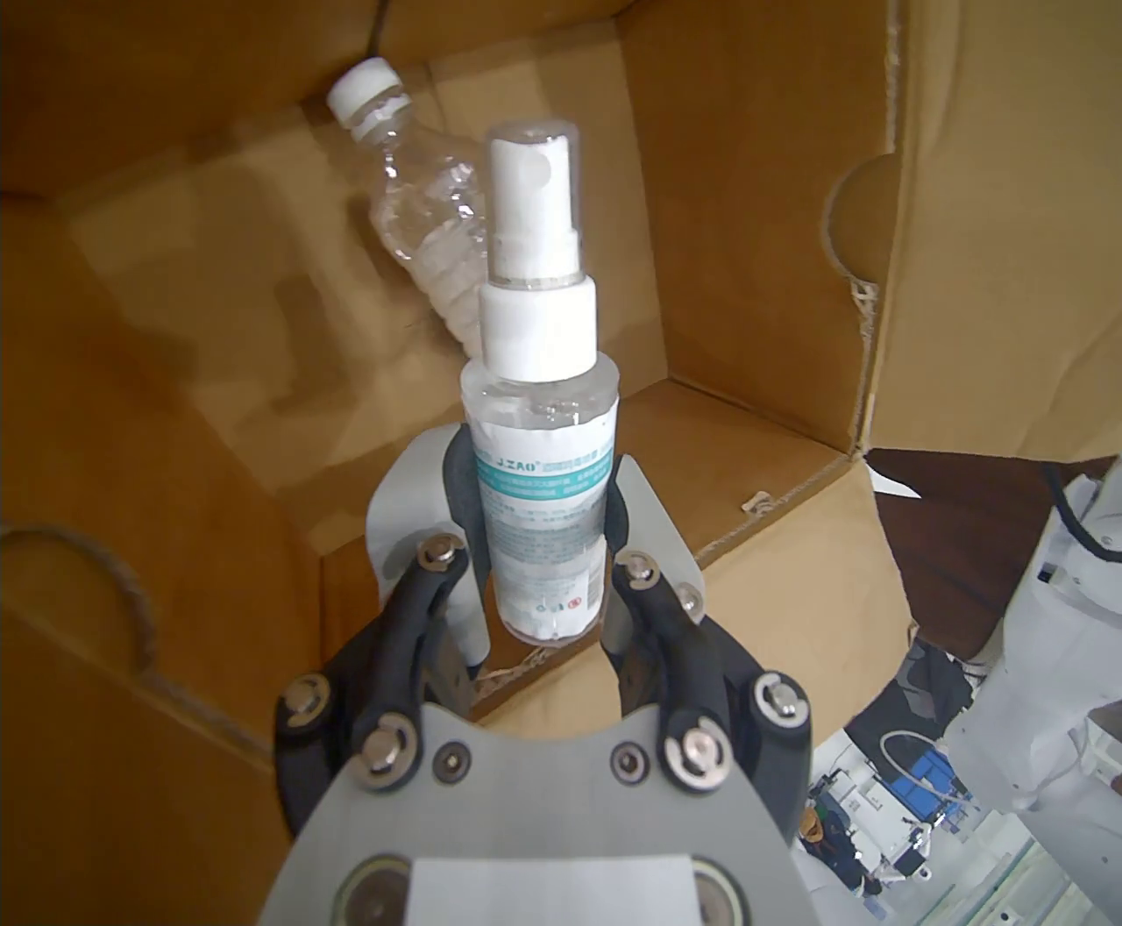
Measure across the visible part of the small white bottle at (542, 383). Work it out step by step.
True size ≈ 3.9 cm
Opposite edges: (461, 383), (618, 383)
Apparent size = 618 − 461 = 157 px
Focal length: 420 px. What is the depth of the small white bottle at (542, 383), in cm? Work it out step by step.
Distance from the camera = focal length × true size ÷ apparent size = 420 × 3.9 ÷ 157 = 10.4 cm
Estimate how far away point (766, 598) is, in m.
0.20
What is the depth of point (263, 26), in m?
0.11
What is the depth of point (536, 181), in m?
0.08
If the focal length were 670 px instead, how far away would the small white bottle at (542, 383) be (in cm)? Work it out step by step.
Distance from the camera = focal length × true size ÷ apparent size = 670 × 3.9 ÷ 157 = 16.6 cm
